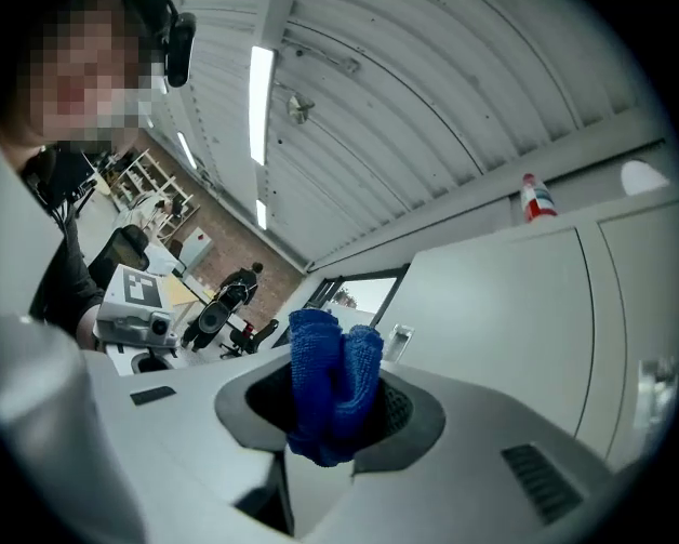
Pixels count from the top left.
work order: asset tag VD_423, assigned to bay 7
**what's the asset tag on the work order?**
the asset tag is VD_423.

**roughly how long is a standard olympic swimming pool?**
an olympic pool is 50 metres long.

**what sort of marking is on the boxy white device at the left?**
a black and white square marker

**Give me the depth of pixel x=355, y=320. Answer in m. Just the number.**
1.92

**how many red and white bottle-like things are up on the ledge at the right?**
just one

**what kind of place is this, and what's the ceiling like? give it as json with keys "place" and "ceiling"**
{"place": "workshop or office space", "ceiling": "white and ribbed, with strip lights"}

